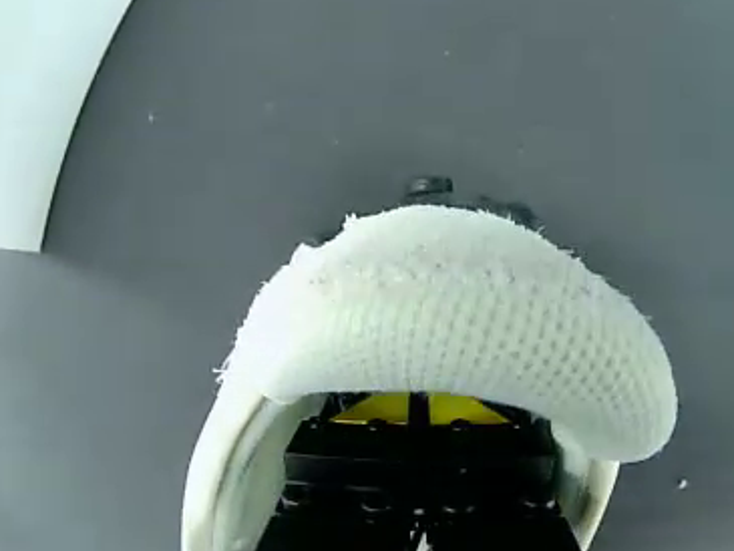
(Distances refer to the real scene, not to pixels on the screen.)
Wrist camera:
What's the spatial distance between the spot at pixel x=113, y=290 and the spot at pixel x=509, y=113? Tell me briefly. approx 17 cm
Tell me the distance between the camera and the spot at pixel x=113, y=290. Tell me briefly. Around 15 cm.
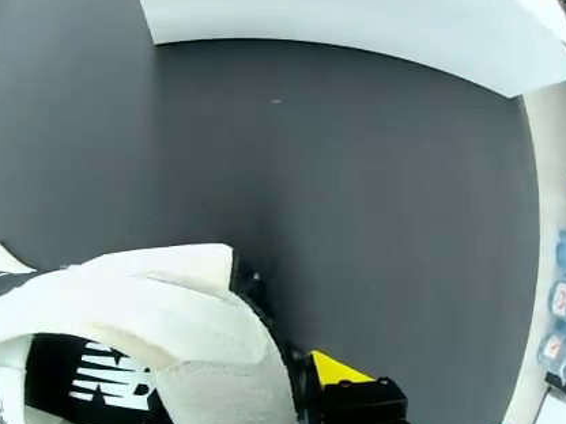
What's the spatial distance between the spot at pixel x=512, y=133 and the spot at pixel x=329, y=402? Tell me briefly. approx 26 cm
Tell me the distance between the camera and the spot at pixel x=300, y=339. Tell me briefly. Around 15 cm.
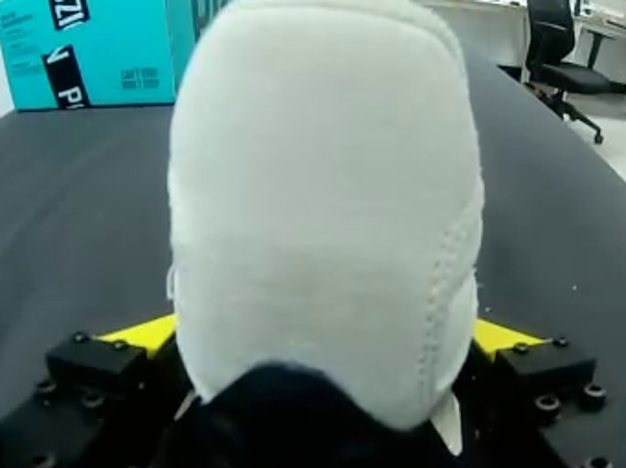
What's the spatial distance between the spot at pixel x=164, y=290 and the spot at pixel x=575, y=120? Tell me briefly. approx 283 cm
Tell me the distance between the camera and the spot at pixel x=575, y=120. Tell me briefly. Around 214 cm.
